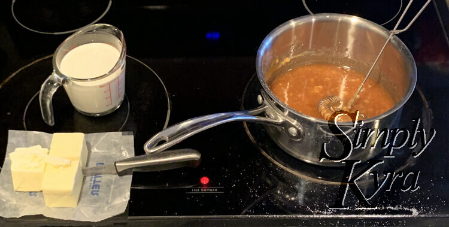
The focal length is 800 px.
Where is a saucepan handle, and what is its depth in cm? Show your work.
Position in the image: (215, 121)
Edge pixels: (145, 144), (297, 123)
Span in the image = sqrt((297 - 145)^2 + (144 - 123)^2) = 153 px
Physical span ≈ 17.2 cm
Depth = focal length * physical span / span in the image = 800 * 17.2 / 153 = 89.9 cm
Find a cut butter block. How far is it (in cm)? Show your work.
Position in the image: (62, 185)
Edge pixels: (52, 206), (74, 160)
Span in the image = sqrt((74 - 52)^2 + (206 - 160)^2) = 51 px
Physical span ≈ 5.6 cm
Depth = focal length * physical span / span in the image = 800 * 5.6 / 51 = 87.8 cm
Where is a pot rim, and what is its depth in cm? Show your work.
Position in the image: (346, 18)
Edge pixels: (258, 50), (416, 70)
Span in the image = sqrt((416 - 258)^2 + (70 - 50)^2) = 159 px
Physical span ≈ 18.9 cm
Depth = focal length * physical span / span in the image = 800 * 18.9 / 159 = 95.1 cm
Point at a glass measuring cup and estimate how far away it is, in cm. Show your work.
Position in the image: (87, 88)
Edge pixels: (52, 124), (118, 29)
Span in the image = sqrt((118 - 52)^2 + (124 - 29)^2) = 116 px
Physical span ≈ 13.8 cm
Depth = focal length * physical span / span in the image = 800 * 13.8 / 116 = 95.2 cm
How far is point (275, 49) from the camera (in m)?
0.964
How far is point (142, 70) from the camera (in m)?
1.021
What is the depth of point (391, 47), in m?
0.943
